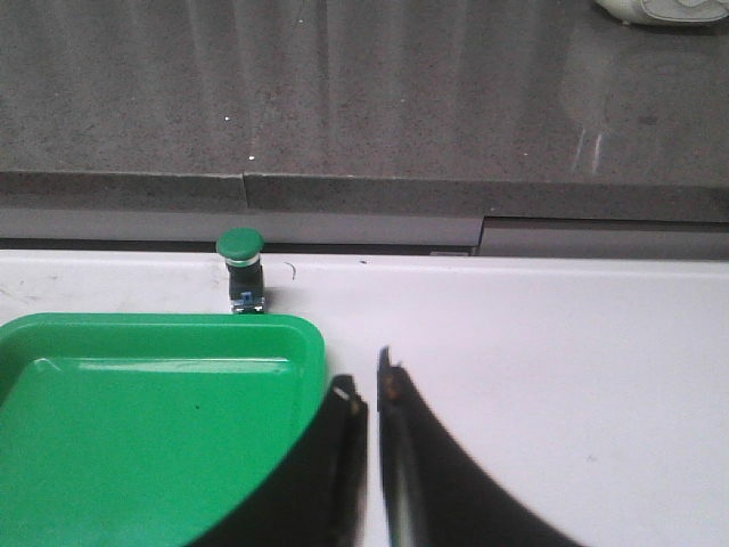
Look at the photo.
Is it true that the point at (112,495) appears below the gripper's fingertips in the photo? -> yes
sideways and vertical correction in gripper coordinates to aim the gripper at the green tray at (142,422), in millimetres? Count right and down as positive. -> [-164, 184]
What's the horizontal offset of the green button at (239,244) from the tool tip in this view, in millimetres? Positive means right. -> -104
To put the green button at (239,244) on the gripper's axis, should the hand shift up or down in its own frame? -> down
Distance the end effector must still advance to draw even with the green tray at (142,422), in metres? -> 0.245
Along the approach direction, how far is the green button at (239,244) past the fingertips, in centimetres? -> 33.4
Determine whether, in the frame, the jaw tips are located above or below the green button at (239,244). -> below
